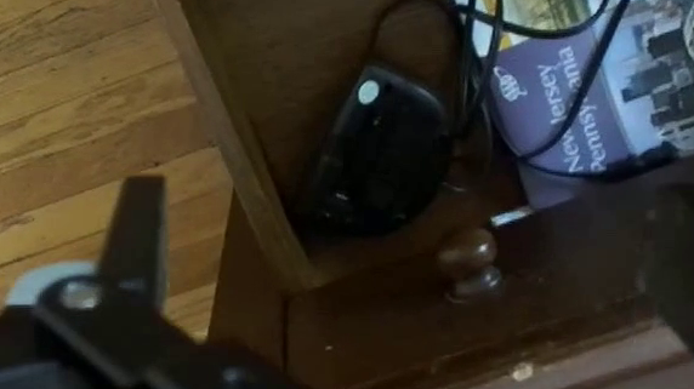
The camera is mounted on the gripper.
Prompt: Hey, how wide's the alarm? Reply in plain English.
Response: Approximately 6.7 centimeters.

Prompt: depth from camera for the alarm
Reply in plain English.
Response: Its depth is about 47.6 centimeters.

